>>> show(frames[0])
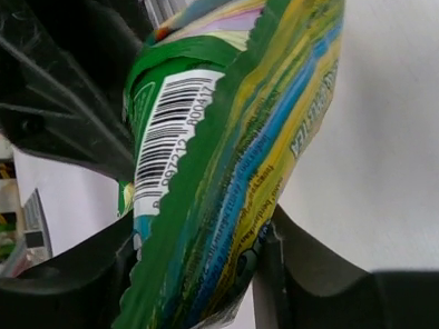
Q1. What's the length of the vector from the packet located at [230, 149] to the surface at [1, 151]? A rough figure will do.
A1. ~231 centimeters.

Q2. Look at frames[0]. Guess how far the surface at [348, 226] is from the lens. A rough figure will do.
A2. ~29 centimeters.

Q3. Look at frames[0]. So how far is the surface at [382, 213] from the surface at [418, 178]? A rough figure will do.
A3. ~3 centimeters.

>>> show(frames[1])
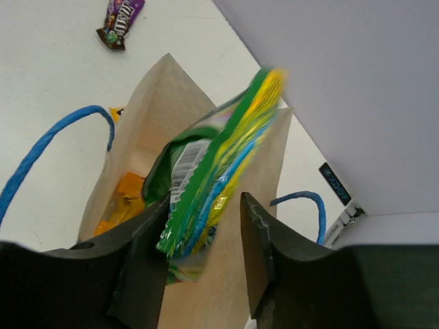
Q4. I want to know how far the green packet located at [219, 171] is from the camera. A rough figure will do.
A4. ~12 centimeters.

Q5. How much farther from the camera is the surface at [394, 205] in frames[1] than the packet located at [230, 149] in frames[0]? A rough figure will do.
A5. 48 centimeters.

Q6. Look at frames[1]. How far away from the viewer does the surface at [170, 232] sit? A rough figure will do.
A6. ~11 centimeters.

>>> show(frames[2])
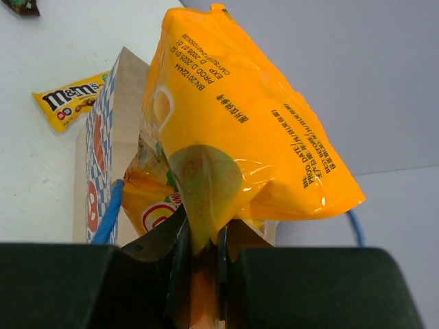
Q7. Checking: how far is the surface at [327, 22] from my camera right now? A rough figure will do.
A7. ~42 centimeters.

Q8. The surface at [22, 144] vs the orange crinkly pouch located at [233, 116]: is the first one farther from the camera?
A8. Yes.

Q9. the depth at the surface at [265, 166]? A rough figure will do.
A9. ~9 centimeters.

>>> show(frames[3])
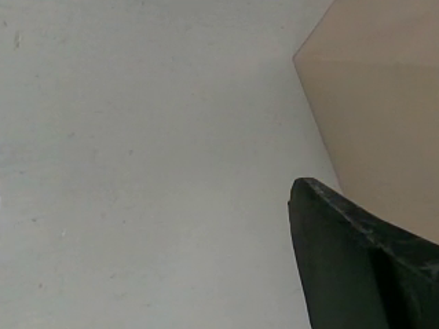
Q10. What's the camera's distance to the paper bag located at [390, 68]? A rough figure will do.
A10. ~36 centimeters.

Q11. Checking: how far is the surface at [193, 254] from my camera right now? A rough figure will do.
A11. ~35 centimeters.

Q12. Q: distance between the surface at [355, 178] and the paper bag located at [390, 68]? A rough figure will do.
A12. ~13 centimeters.

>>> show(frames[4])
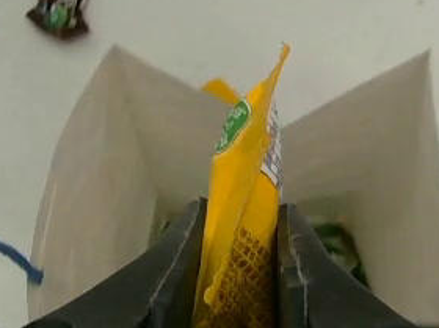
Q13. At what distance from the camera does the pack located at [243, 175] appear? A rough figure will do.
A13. ~12 centimeters.

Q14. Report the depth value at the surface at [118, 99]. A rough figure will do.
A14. ~26 centimeters.

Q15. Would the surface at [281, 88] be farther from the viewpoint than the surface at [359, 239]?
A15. Yes.

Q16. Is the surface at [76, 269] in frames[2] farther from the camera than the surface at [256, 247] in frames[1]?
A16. No.

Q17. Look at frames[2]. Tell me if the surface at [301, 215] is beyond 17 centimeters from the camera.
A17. No.

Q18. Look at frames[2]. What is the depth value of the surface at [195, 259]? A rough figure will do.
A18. ~10 centimeters.

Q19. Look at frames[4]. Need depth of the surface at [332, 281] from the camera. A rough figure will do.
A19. ~9 centimeters.

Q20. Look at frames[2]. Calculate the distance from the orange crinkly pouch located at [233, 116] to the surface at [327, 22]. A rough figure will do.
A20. ~42 centimeters.

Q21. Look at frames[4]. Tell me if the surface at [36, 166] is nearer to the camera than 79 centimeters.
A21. Yes.

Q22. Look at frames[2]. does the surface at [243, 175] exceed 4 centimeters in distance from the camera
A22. Yes.

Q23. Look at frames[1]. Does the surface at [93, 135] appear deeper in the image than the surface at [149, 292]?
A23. Yes.

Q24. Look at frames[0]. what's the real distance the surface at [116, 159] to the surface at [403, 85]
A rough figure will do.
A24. ~18 centimeters.

